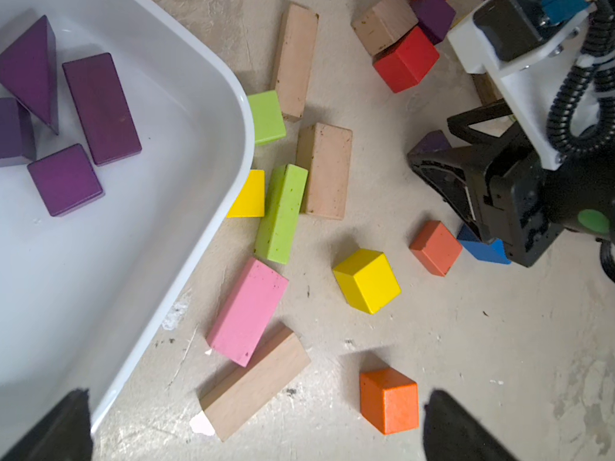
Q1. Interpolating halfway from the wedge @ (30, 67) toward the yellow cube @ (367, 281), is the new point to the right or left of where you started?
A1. Right

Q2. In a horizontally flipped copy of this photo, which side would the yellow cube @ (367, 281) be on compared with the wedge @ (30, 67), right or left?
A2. Left

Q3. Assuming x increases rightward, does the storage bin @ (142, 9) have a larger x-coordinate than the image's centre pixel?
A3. No

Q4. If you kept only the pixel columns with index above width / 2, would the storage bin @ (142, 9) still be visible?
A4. No

